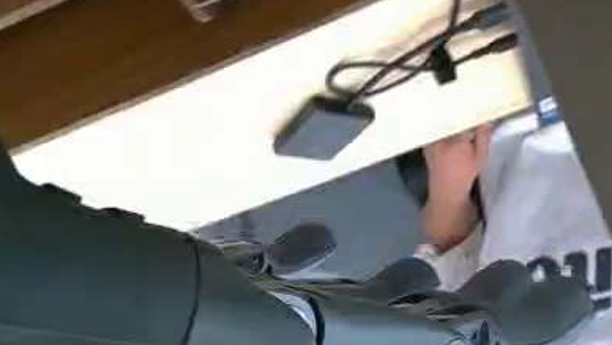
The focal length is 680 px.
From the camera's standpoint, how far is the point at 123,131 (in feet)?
1.616

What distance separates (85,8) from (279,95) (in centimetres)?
26.1

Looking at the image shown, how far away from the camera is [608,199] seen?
0.266 m

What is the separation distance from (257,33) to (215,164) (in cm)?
38.2

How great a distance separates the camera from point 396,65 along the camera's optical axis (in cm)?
46.0

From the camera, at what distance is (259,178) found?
2.001 feet

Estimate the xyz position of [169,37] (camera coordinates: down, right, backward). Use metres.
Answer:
(-0.041, -0.040, -0.208)

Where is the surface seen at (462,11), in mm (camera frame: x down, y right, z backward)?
(-104, 101, -425)

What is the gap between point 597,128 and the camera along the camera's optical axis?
28.7cm

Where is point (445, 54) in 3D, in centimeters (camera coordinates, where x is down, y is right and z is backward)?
(-8.0, 9.4, -44.9)

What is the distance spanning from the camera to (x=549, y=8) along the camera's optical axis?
34.3 centimetres

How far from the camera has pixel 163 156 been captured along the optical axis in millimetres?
539

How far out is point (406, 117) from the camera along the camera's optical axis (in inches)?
21.40

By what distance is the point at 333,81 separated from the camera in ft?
1.577

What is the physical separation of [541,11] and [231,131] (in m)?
0.258
